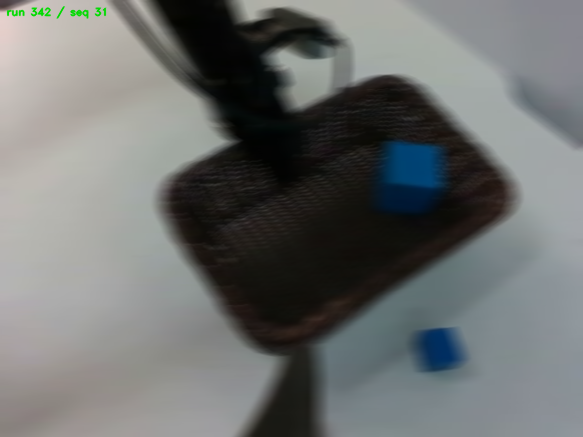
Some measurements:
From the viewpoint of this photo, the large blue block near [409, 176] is fifty-three centimetres away.
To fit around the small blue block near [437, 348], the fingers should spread four centimetres.
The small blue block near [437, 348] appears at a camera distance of forty-eight centimetres.
